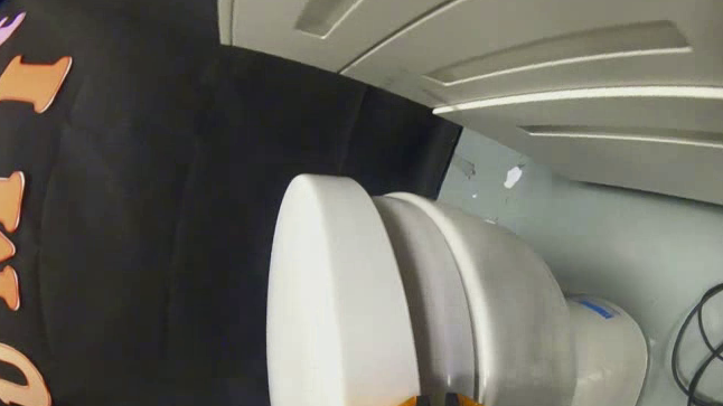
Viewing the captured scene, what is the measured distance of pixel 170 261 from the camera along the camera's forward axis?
71.9 centimetres

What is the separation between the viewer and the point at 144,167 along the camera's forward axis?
672 millimetres

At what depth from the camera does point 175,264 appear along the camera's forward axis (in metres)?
0.723

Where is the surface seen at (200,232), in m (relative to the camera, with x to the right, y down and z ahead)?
(-0.348, 0.057, 0.736)

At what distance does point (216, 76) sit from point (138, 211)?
1.151 ft

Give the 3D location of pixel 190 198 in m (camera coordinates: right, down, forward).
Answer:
(-0.363, -0.024, 0.719)

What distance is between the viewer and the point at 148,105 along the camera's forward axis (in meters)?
0.653

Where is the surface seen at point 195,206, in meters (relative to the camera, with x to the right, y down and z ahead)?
(-0.354, -0.005, 0.723)

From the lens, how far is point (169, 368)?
0.732 meters

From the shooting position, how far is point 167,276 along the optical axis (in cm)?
72.0

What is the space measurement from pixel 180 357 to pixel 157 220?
1.235 feet

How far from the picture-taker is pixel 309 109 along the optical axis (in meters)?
0.762

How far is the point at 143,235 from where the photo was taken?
688mm

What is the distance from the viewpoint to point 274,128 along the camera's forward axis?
74.9 centimetres
